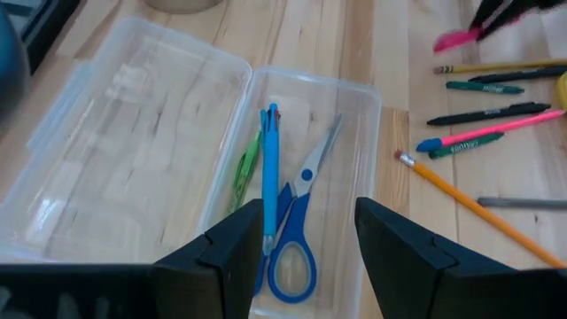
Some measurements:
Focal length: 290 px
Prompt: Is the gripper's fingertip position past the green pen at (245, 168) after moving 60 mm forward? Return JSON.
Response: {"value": false}

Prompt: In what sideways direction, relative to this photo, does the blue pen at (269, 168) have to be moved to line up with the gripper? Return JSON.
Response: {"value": "right"}

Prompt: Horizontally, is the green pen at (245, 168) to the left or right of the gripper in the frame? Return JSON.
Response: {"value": "left"}

